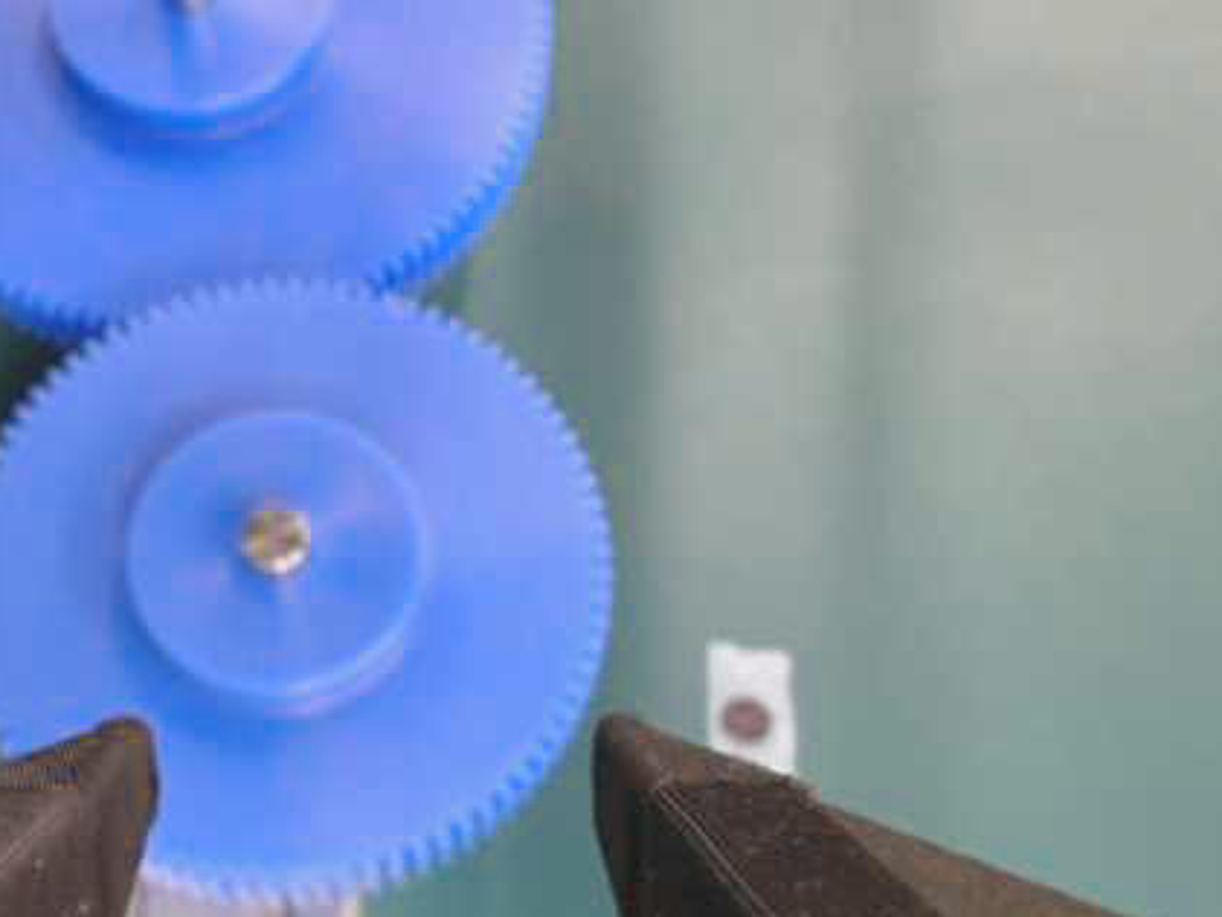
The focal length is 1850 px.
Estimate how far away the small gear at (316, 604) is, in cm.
35.2
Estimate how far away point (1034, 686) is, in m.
0.39
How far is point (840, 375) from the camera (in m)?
0.42
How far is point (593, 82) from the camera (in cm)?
45.5
